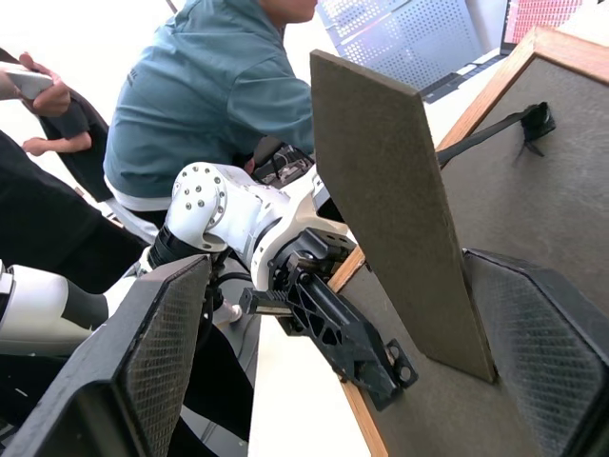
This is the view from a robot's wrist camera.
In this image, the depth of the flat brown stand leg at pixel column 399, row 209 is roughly 4.4 inches.
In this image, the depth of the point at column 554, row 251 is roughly 5.9 inches.
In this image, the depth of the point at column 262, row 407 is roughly 16.2 inches.
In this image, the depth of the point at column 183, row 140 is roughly 31.3 inches.
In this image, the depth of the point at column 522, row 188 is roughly 6.6 inches.
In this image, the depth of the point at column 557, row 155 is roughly 6.3 inches.
